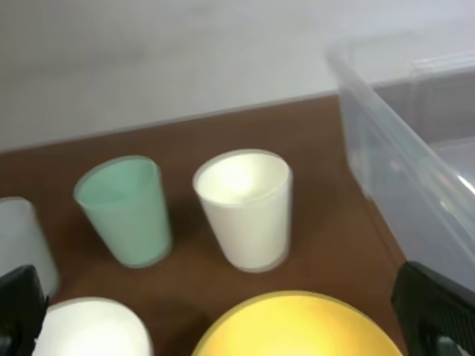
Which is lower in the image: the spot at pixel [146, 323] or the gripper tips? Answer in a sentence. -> In the image, the spot at pixel [146, 323] appears lower than the gripper tips.
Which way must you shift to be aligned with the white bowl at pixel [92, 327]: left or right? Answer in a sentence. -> Relative to the end effector, the white bowl at pixel [92, 327] falls on the left.
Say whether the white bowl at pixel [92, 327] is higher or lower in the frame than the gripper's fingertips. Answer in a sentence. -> The white bowl at pixel [92, 327] is lower in the frame.
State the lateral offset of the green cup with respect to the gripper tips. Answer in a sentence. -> The sideways correction needed to align the end effector with the green cup is 4.2 inches to the left.
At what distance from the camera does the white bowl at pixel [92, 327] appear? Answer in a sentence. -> The range from the camera to the white bowl at pixel [92, 327] is 10.2 inches.
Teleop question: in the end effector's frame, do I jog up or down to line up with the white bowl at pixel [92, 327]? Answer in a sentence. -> In gripper coordinates, the vertical direction toward the white bowl at pixel [92, 327] is down.
